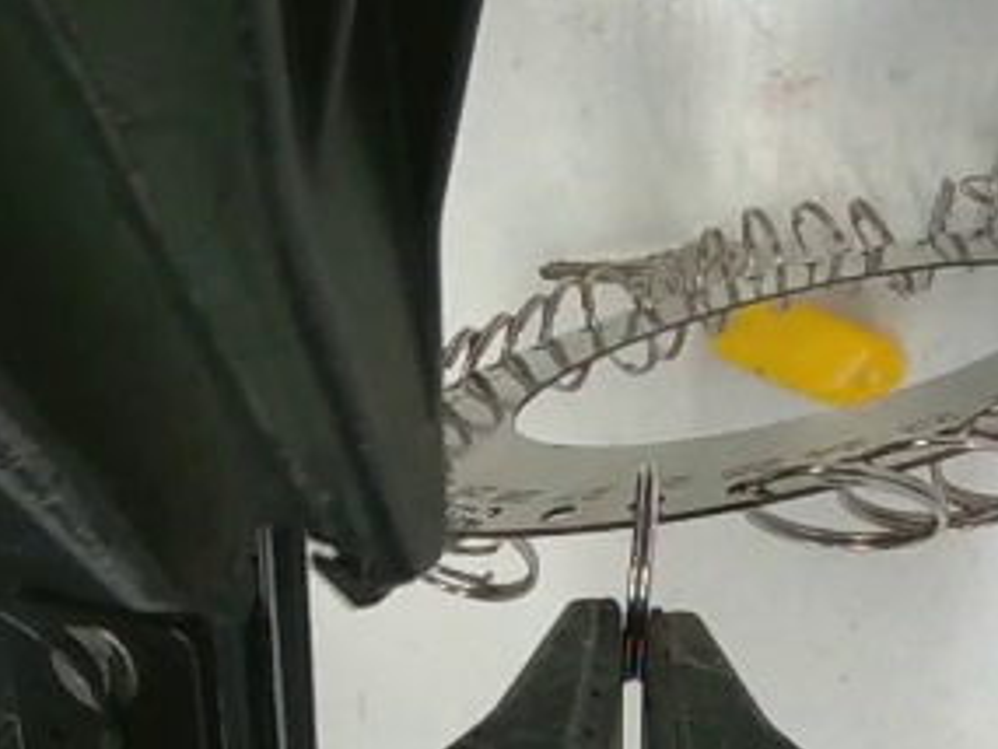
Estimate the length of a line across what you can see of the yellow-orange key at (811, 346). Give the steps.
Actual size ≈ 1.9 cm
Edge pixels: (794, 391), (825, 313)
Size in the image = √((825 − 794)² + (391 − 313)²) = 84 px
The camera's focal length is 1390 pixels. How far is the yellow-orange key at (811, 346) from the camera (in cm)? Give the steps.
Depth = focal length × actual size / size in the image = 1390 × 1.9 / 84 = 31.4 cm
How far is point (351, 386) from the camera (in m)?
0.092
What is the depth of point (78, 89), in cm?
7.3
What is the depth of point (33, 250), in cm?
8.6
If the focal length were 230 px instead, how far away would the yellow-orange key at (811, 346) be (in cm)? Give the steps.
Depth = focal length × actual size / size in the image = 230 × 1.9 / 84 = 5.2 cm
